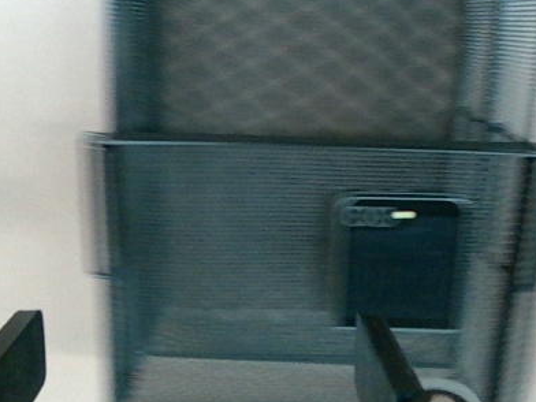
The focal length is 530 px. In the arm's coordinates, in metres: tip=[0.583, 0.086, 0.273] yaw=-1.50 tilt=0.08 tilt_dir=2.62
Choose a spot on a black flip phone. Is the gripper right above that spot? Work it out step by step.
Black flip phone: at (401, 263)
Spot straight below the gripper: (238, 145)
Gap right in the picture ≈ 0.096 m
Gap up in the picture ≈ -0.039 m
Picture right, in the arm's axes = (cos(yaw), sin(yaw)) = (cos(-1.50), sin(-1.50)) = (0.071, -0.997)
Picture up, in the arm's axes = (-sin(yaw), cos(yaw)) = (0.997, 0.071)
Move = gap right × picture right + gap up × picture up = 0.096 × (0.071, -0.997) + (-0.039) × (0.997, 0.071) = (-0.032, -0.098) m
Target = tip + move = (0.583, 0.086) + (-0.032, -0.098) = (0.551, -0.012) m
Distance to move = √((-0.032)² + (-0.098)²) = 0.103 m
Lined up (within 0.02 m)? 0.103 ≥ 0.02, so no
